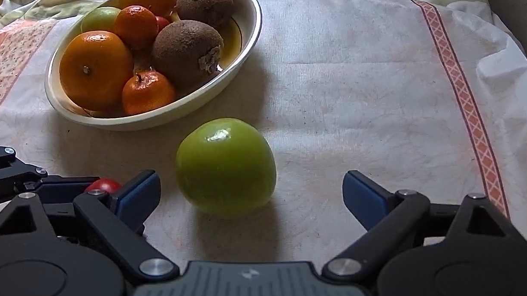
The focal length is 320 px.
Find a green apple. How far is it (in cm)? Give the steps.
Pixel: (224, 161)
Opposite edges: (179, 186), (271, 151)
Size in the image = √((271 - 179)² + (186 - 151)²) = 98 px
True size ≈ 5.2 cm
Depth = focal length × true size / size in the image = 320 × 5.2 / 98 = 17.0 cm
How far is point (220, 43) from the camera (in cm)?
23.4
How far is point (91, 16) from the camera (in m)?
0.257
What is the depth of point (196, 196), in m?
0.159
